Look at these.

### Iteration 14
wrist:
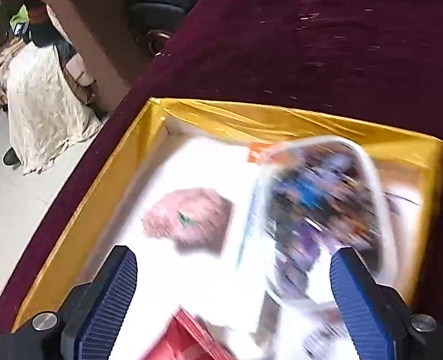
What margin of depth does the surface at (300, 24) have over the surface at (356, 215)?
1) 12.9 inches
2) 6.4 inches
2
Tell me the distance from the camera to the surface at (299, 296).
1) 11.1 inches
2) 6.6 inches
2
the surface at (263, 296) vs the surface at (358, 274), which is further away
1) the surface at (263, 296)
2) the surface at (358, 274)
1

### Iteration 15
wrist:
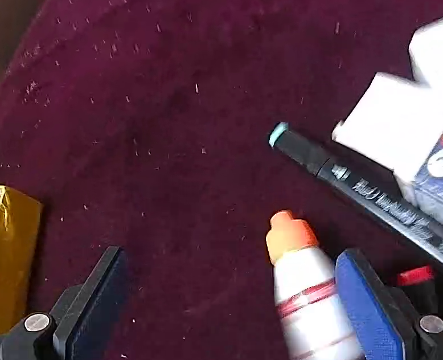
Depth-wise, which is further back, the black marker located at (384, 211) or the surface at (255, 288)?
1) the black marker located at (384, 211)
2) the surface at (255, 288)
2
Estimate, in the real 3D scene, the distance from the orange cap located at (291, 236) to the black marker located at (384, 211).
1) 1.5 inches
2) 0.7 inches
1
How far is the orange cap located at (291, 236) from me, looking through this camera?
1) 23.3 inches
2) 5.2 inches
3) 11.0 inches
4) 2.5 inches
2
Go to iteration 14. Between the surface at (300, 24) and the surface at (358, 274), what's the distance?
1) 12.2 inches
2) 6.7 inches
1
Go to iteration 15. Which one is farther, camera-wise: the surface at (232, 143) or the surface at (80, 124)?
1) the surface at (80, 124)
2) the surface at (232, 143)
1
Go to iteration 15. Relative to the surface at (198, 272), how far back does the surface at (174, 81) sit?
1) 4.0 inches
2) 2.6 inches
2
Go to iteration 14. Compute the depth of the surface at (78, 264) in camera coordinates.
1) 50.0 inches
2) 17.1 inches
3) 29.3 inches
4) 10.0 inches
4
